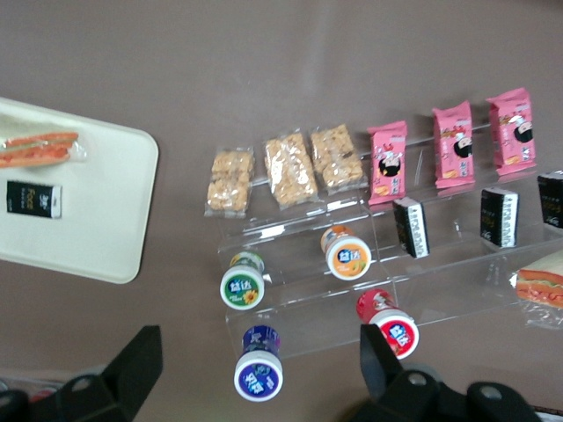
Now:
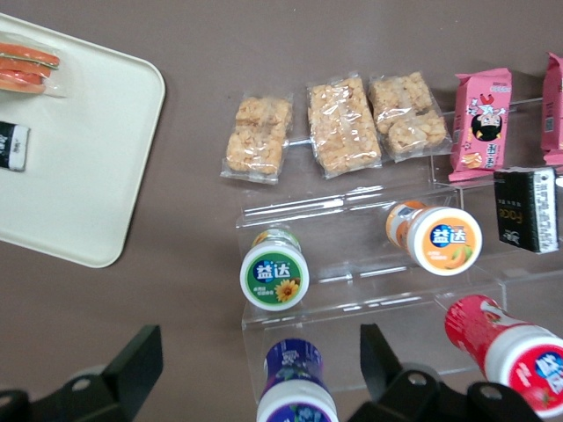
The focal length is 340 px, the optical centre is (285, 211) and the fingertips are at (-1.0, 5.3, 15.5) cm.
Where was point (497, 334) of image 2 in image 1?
[373, 315]
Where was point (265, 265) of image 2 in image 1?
[235, 282]
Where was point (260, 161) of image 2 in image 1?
[232, 202]
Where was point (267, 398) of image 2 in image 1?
[240, 362]
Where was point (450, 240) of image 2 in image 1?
[350, 258]
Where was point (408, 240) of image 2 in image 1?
[326, 258]
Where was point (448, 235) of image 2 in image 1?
[349, 255]
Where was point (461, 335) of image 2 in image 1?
[362, 316]
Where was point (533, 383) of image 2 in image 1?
[389, 341]
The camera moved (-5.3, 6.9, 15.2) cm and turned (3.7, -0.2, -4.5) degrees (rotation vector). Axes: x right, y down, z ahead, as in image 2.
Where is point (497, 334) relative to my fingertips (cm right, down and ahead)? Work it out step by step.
Same point in image 1: (373, 315)
Lens distortion: small
Corrected for the turn = (373, 315) rotated by (-3.7, 0.2, 4.5) degrees = (367, 346)
Shift in x = 367 - 497 = -130 px
Pixels from centre = 367 - 285 = 82 px
Depth = (focal length × move right - pixels from centre × move ahead) / shift = (340 × (-5.3) - 82 × 15.2) / (-130) = (-1802 - 1246.4) / (-130) = -3048.4 / (-130) = 23.4 cm
Right of the camera ≈ 14.7 cm
Down from the camera ≈ 8.6 cm
From the fingertips = (right, down, depth) - fingertips = (14.7, 8.6, 23.4) - (-1.0, 5.3, 15.5) = (15.7, 3.3, 7.9) cm
Between the fingers? no
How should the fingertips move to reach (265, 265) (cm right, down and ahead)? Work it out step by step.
Same point in image 1: (235, 282)
Lens distortion: small
Corrected for the turn = (235, 282) rotated by (-3.7, 0.2, 4.5) degrees = (229, 301)
Shift in x = 229 - 265 = -36 px
Pixels from centre = 229 - 285 = -56 px
Depth = (focal length × move right - pixels from centre × move ahead) / shift = (340 × (-5.3) - (-56) × 15.2) / (-36) = (-1802 - (-851.2)) / (-36) = -950.8 / (-36) = 26.4 cm
Right of the camera = (x - centre x) × depth / focal length = (265 - 285) × 26.4 / 340 = -1.6 cm
Down from the camera = (y - centre y) × depth / focal length = (265 - 211) × 26.4 / 340 = 4.2 cm
From the fingertips = (right, down, depth) - fingertips = (-1.6, 4.2, 26.4) - (-1.0, 5.3, 15.5) = (-0.6, -1.1, 10.9) cm
Between the fingers? no
